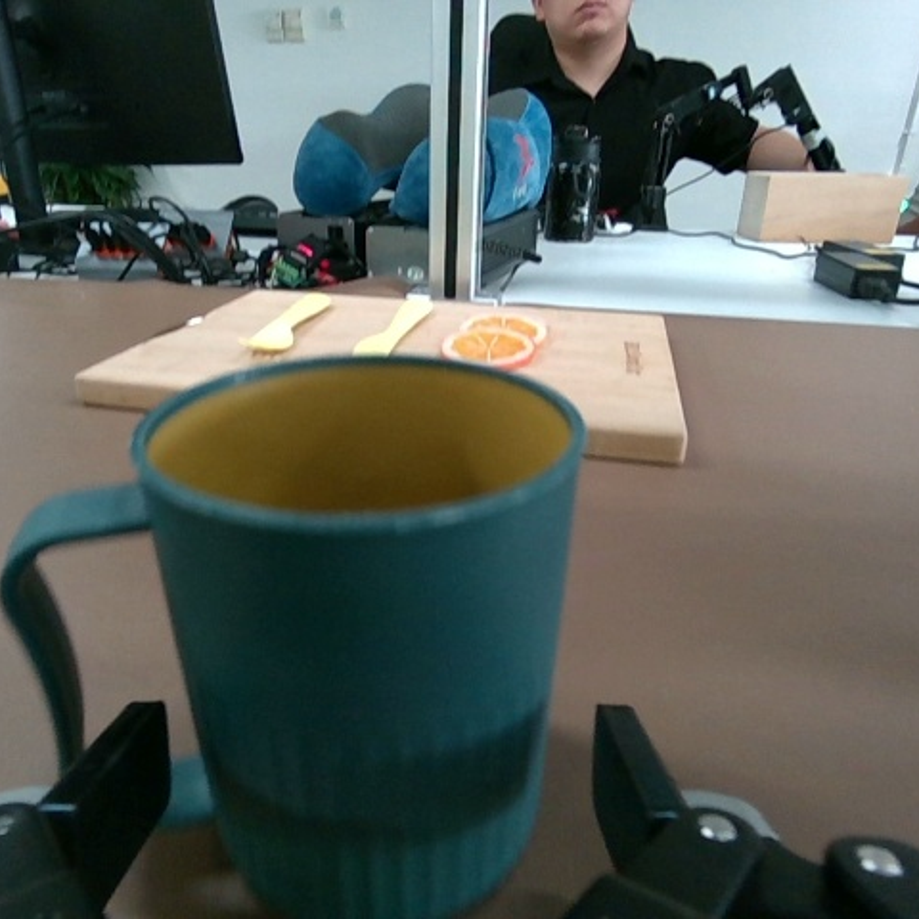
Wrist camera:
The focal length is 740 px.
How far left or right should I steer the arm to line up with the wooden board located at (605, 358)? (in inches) right 4.6 in
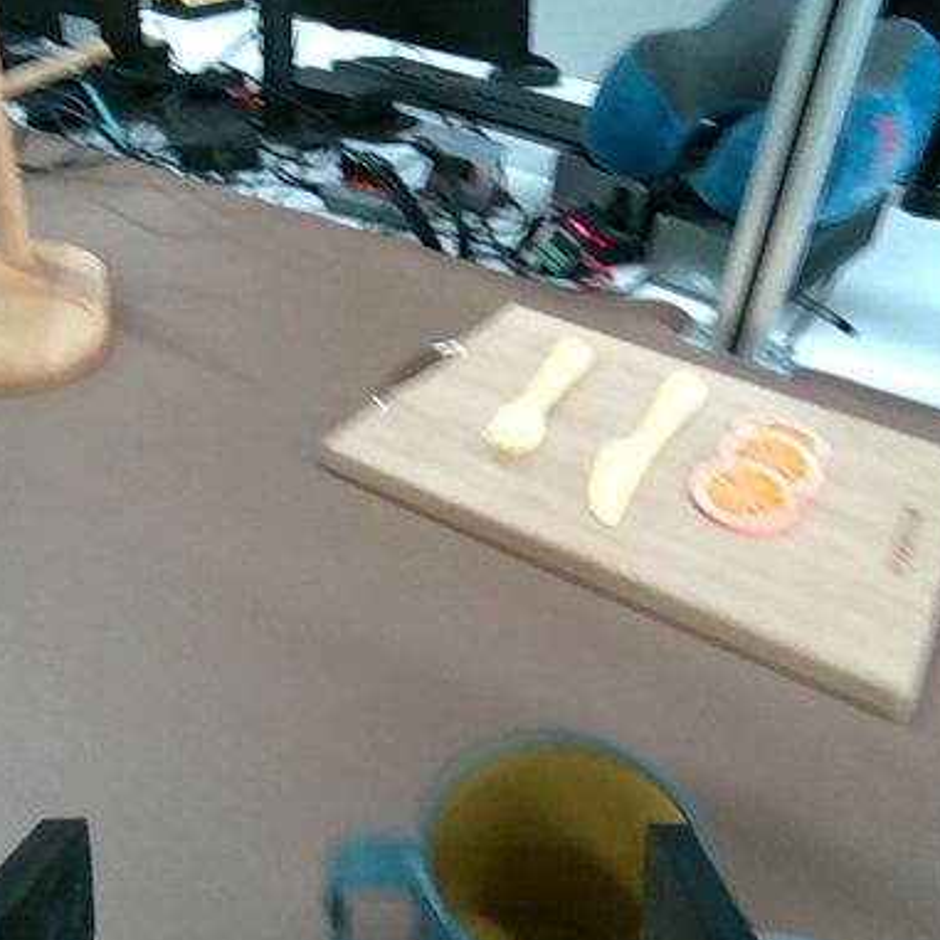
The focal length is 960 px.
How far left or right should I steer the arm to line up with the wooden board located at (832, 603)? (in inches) right 8.3 in
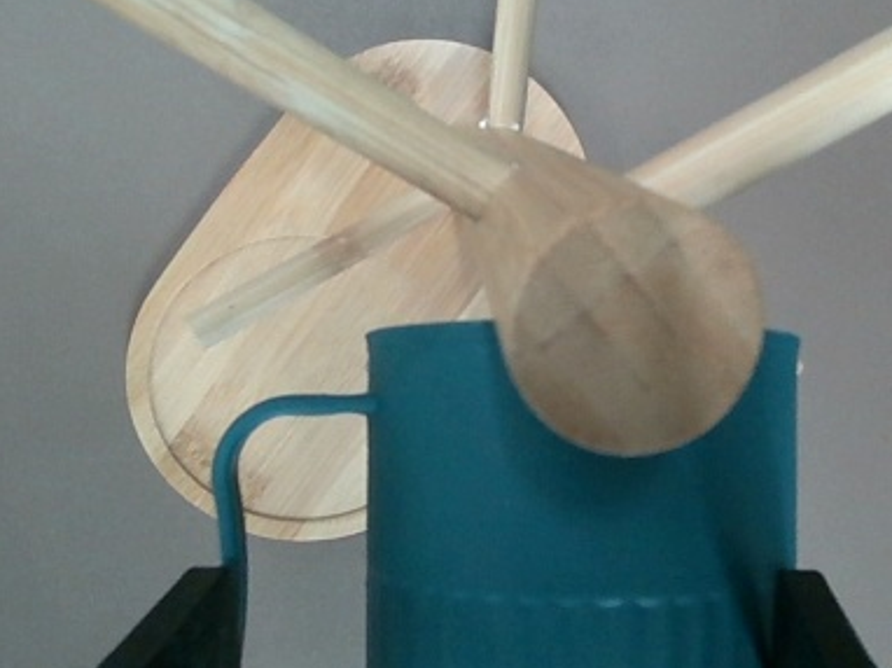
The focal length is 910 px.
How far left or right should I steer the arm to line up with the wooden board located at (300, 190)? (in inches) left 3.6 in
